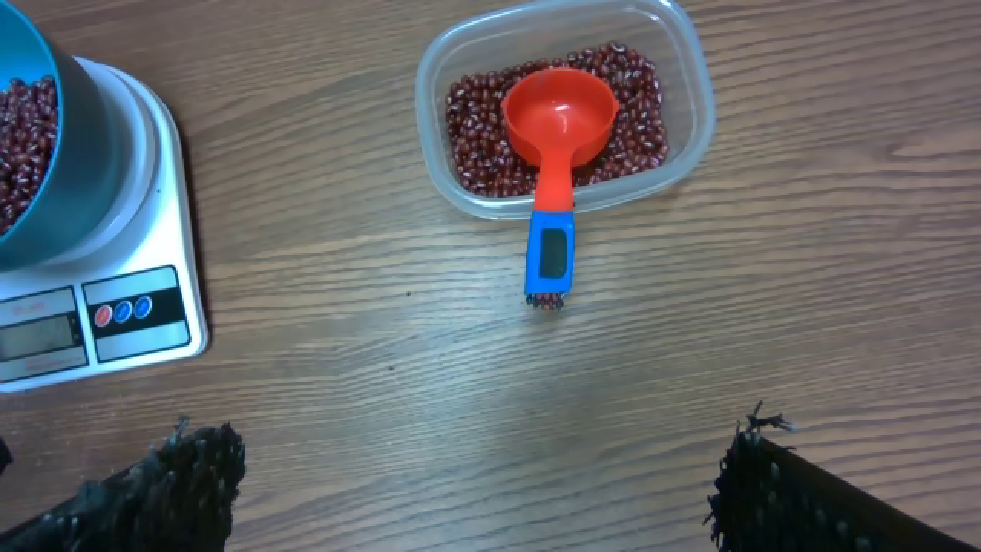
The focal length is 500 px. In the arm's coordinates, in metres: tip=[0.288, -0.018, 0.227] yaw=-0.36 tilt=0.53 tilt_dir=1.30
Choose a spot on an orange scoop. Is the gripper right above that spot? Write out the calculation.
Orange scoop: at (560, 105)
Going straight down, the gripper lands at: (505, 363)
Gap right in the picture: about 0.034 m
Gap up in the picture: about 0.166 m
Picture right, in the arm's axes = (cos(yaw), sin(yaw)) = (cos(-0.36), sin(-0.36)) = (0.936, -0.352)
Picture up, in the arm's axes = (-sin(yaw), cos(yaw)) = (0.352, 0.936)
Move = gap right * picture right + gap up * picture up = 0.034 * (0.936, -0.352) + 0.166 * (0.352, 0.936) = (0.090, 0.143) m
New position = tip + move = (0.288, -0.018) + (0.090, 0.143) = (0.378, 0.125) m
Distance to move = sqrt(0.090^2 + 0.143^2) = 0.169 m
Lined up (within 0.02 m)? 0.169 >= 0.02, so no
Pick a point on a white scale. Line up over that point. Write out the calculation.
White scale: at (100, 307)
Going straight down, the gripper lands at: (505, 363)
Gap right in the picture: about -0.273 m
Gap up in the picture: about 0.034 m
Picture right, in the arm's axes = (cos(yaw), sin(yaw)) = (cos(-0.36), sin(-0.36)) = (0.936, -0.352)
Picture up, in the arm's axes = (-sin(yaw), cos(yaw)) = (0.352, 0.936)
Move = gap right * picture right + gap up * picture up = -0.273 * (0.936, -0.352) + 0.034 * (0.352, 0.936) = (-0.244, 0.128) m
New position = tip + move = (0.288, -0.018) + (-0.244, 0.128) = (0.044, 0.110) m
Distance to move = sqrt((-0.244)^2 + 0.128^2) = 0.276 m
Lined up before the move (within 0.02 m)? 0.276 >= 0.02, so no
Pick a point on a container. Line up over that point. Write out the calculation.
Container: at (532, 31)
Going straight down, the gripper lands at: (505, 363)
Gap right in the picture: about 0.016 m
Gap up in the picture: about 0.196 m
Picture right, in the arm's axes = (cos(yaw), sin(yaw)) = (cos(-0.36), sin(-0.36)) = (0.936, -0.352)
Picture up, in the arm's axes = (-sin(yaw), cos(yaw)) = (0.352, 0.936)
Move = gap right * picture right + gap up * picture up = 0.016 * (0.936, -0.352) + 0.196 * (0.352, 0.936) = (0.084, 0.178) m
New position = tip + move = (0.288, -0.018) + (0.084, 0.178) = (0.372, 0.160) m
Distance to move = sqrt(0.084^2 + 0.178^2) = 0.197 m
Lined up before the move (within 0.02 m)? 0.197 >= 0.02, so no
